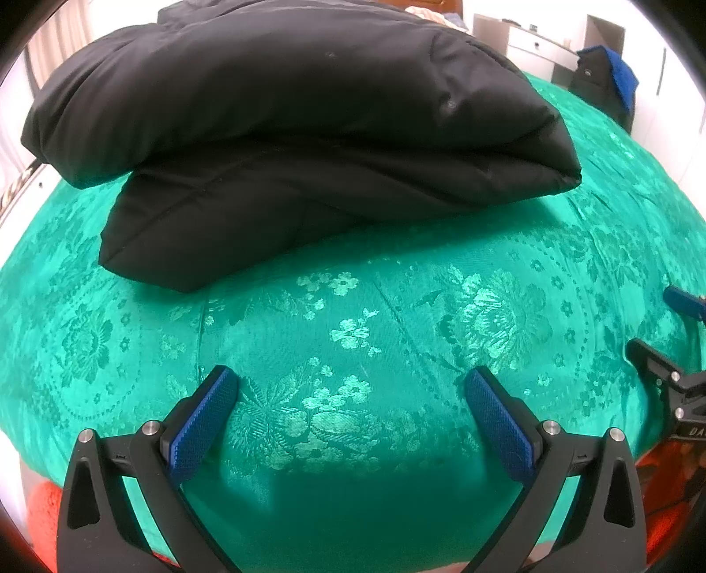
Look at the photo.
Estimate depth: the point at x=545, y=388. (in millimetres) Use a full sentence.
The point at x=545, y=388 appears at a camera distance of 95 mm.
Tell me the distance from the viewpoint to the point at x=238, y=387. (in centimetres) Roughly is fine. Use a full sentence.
Seen from the camera, the point at x=238, y=387 lies at a depth of 11 cm.
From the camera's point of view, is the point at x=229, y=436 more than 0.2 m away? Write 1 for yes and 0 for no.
0
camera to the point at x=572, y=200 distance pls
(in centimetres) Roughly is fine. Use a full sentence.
The estimated depth of the point at x=572, y=200 from the camera is 15 cm.
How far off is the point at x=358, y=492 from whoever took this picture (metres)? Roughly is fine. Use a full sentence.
The camera sees the point at x=358, y=492 at a depth of 0.08 m.
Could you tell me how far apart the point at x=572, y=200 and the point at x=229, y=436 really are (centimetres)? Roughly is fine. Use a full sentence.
Going straight from the point at x=572, y=200 to the point at x=229, y=436 covers 27 cm.
